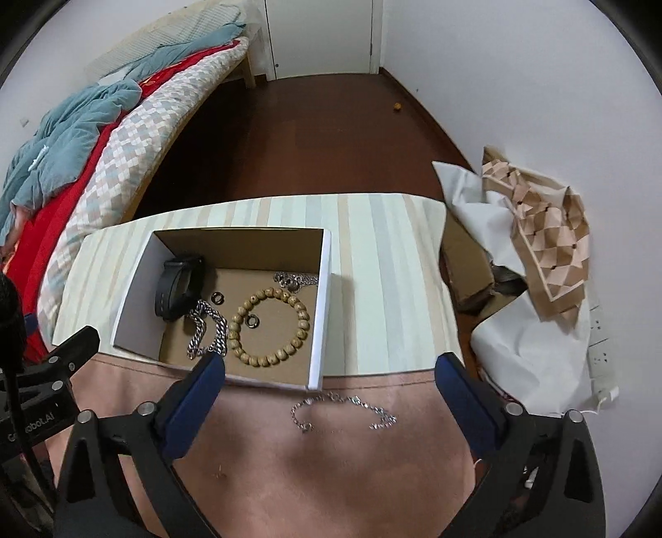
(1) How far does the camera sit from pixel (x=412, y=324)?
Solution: 230 mm.
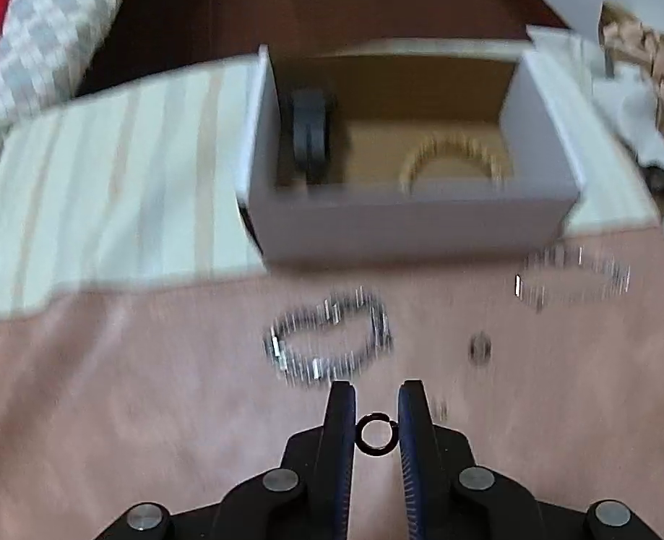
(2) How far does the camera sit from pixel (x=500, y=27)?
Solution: 1094 mm.
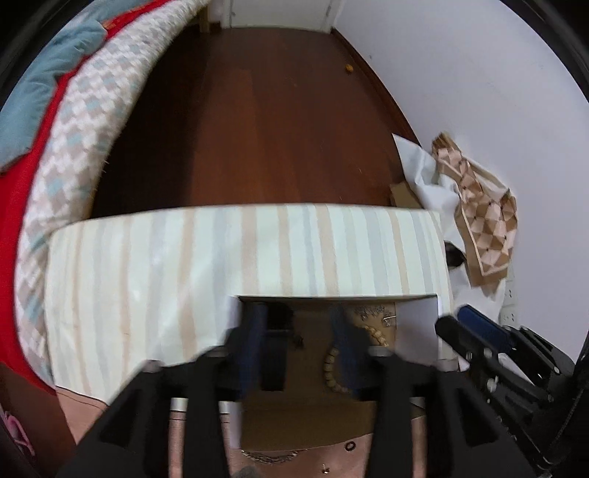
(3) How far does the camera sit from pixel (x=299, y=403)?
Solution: 191 mm.
